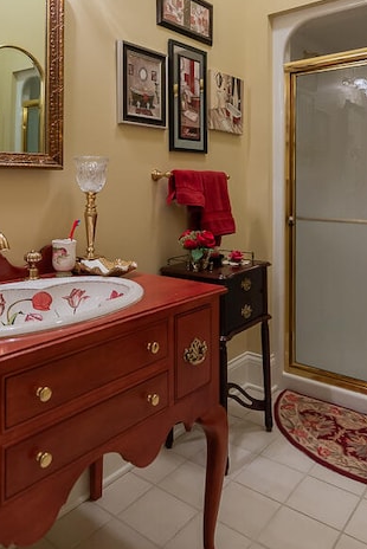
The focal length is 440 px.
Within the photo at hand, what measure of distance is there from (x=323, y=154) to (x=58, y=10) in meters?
1.77

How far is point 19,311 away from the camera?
128 centimetres

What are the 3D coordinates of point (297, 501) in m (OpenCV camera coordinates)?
(0.43, 0.83, 1.86)

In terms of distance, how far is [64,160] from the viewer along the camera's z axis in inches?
61.4

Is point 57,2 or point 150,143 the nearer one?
point 57,2

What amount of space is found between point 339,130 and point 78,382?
2.20 metres

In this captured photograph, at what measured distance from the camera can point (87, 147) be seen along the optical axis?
1.63 m

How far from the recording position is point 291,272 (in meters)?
2.68

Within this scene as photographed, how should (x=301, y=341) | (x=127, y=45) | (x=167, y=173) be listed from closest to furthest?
(x=127, y=45), (x=167, y=173), (x=301, y=341)

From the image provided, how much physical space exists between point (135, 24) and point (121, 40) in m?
0.13

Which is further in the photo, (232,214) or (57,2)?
(232,214)

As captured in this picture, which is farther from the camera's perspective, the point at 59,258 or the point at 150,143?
the point at 150,143

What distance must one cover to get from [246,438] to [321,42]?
3006 mm

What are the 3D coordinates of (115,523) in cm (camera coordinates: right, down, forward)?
(-25, 86, 175)

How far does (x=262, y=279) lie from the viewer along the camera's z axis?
2205 mm

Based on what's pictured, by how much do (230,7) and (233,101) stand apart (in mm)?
539

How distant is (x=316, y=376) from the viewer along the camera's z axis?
8.88ft

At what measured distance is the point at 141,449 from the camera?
1.20 m

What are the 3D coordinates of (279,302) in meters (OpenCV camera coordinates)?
(0.57, 0.13, 2.67)

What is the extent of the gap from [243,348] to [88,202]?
4.96 ft

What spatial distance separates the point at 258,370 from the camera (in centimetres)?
273

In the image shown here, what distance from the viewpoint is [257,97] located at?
8.12 ft

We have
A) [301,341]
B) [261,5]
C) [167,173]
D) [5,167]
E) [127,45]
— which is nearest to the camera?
[5,167]
